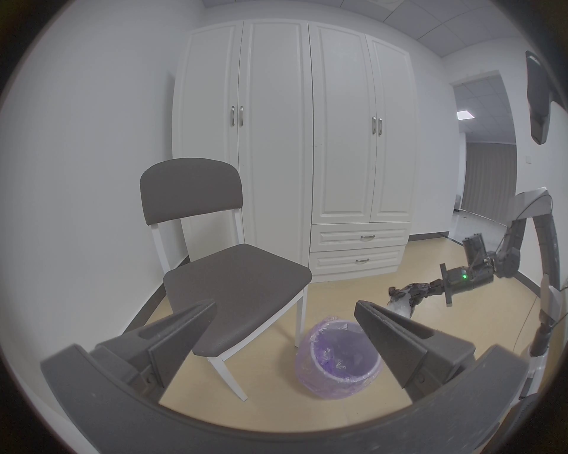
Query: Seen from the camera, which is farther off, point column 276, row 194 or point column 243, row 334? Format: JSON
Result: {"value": "point column 276, row 194"}
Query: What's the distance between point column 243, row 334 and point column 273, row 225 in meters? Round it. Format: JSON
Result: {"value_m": 0.66}
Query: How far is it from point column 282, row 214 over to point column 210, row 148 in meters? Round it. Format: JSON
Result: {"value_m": 0.55}
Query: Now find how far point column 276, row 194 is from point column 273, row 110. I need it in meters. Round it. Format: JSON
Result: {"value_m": 0.46}
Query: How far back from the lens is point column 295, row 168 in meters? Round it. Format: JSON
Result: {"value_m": 0.79}
